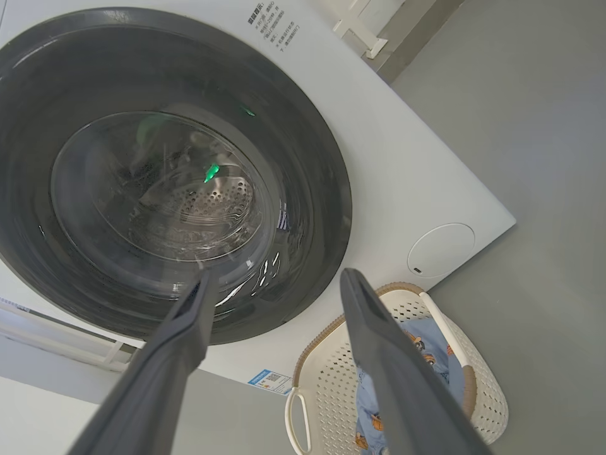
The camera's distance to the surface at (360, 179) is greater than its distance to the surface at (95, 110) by 90 millimeters.
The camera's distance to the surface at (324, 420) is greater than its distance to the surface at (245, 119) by 182 millimeters.
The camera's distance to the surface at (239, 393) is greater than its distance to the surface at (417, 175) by 441 millimeters.
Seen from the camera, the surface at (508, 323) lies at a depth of 459 millimeters.
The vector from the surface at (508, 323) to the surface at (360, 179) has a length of 294 millimeters.
